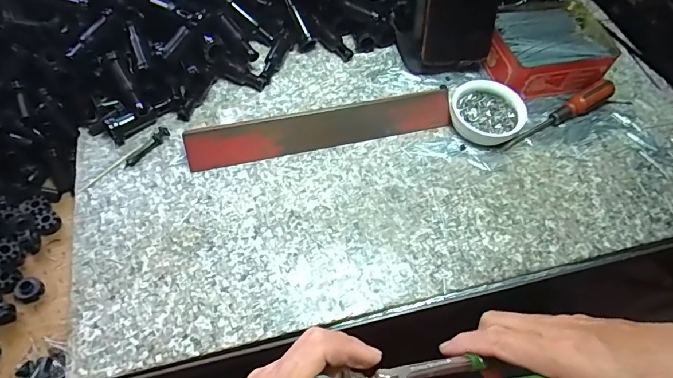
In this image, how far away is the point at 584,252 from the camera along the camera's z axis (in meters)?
0.387

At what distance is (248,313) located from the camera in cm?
33.8

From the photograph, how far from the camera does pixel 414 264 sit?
0.369 m

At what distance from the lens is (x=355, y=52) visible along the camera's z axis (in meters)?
0.508

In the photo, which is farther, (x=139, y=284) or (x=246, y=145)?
(x=246, y=145)

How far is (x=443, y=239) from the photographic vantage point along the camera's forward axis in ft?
1.258

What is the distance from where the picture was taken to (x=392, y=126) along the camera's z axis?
444mm

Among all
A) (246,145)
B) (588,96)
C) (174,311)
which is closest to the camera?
(174,311)

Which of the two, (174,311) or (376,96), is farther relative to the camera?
(376,96)

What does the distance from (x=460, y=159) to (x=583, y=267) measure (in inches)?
5.73

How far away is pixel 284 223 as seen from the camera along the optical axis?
1.253 ft

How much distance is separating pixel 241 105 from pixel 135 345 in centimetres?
24.7

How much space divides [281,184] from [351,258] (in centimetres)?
9.6

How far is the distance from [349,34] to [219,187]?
0.841 ft

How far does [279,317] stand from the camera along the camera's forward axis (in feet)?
1.108

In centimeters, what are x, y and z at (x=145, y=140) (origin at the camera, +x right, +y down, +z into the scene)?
(-18.4, -4.7, 42.2)

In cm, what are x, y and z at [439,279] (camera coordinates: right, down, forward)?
(8.6, 7.5, 36.2)

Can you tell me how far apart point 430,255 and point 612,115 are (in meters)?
0.284

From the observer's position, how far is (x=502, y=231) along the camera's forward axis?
0.393 metres

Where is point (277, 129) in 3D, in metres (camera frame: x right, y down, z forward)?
(-0.057, -0.057, 0.417)

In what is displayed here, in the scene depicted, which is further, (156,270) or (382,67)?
(382,67)

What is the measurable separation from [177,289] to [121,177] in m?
0.126

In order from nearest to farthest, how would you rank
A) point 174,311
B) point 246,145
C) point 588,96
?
point 174,311 < point 246,145 < point 588,96
